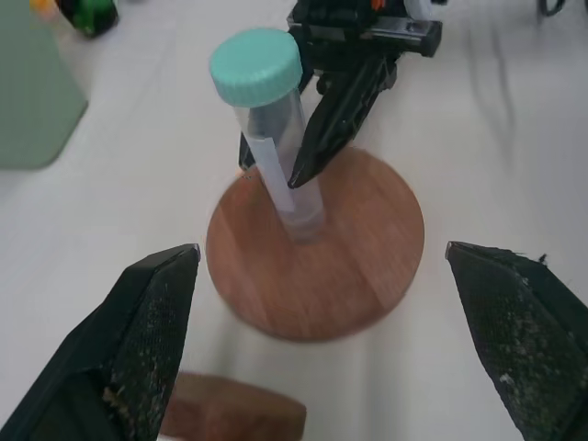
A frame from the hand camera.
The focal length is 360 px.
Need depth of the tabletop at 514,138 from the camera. 24.6cm
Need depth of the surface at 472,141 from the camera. 25.1cm
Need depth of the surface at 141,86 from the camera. 35.6cm
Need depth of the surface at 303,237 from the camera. 22.6cm
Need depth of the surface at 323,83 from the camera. 19.8cm
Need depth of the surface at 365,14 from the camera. 16.9cm
